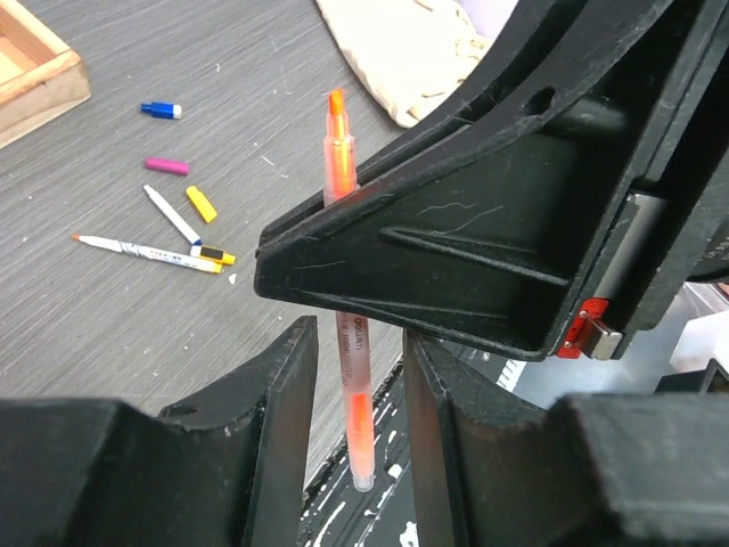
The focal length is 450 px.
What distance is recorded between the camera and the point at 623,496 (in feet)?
0.10

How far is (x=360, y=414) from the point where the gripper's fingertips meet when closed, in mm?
32

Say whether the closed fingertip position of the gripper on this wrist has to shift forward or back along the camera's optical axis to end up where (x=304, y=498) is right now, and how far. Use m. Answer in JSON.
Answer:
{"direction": "forward", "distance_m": 0.266}

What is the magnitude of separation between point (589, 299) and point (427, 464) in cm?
6.2

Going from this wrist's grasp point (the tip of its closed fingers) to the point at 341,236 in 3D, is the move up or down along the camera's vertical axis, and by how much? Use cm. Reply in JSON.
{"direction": "up", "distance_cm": 2.7}

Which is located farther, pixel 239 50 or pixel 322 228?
pixel 239 50

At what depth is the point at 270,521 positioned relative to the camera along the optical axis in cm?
7.8

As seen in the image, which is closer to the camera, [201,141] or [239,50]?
[201,141]

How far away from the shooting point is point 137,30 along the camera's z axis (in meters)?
0.52

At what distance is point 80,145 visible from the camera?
0.45m

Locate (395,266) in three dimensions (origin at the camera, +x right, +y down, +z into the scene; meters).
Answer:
(0.008, -0.002, 0.117)

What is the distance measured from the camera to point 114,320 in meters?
0.40

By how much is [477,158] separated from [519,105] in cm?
1.6

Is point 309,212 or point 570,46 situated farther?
point 309,212

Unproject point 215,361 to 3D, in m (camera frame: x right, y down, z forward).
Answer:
(-0.142, 0.083, 0.426)

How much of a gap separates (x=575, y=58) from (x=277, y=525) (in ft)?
0.37

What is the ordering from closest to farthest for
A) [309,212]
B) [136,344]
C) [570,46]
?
[570,46] < [309,212] < [136,344]

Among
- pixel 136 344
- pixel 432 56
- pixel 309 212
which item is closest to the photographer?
pixel 309 212

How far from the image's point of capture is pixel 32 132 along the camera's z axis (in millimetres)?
432

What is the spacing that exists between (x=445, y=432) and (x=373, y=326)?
0.43m

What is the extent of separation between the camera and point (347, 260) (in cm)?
11.5

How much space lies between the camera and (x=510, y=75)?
0.390 ft

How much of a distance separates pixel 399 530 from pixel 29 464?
18.58 inches

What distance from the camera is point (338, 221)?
0.11 metres

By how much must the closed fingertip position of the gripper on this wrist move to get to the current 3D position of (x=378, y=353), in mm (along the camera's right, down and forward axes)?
(17, 70, 345)

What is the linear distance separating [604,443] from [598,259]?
8.6 cm

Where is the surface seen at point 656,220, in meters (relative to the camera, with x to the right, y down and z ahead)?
(0.070, -0.013, 0.106)
